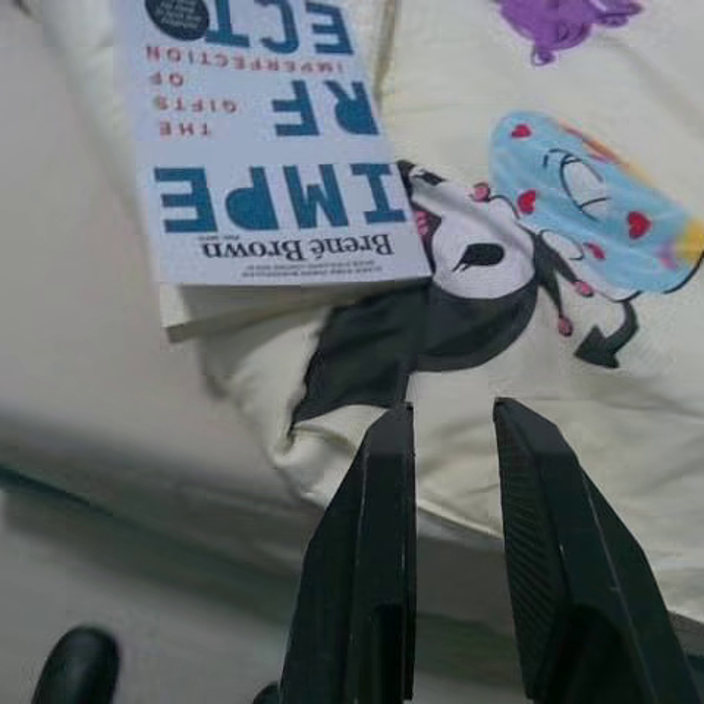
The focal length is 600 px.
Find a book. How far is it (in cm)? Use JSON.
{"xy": [275, 209], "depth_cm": 30.8}
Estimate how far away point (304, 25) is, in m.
0.358
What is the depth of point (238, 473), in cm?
33.9
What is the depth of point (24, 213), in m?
0.392
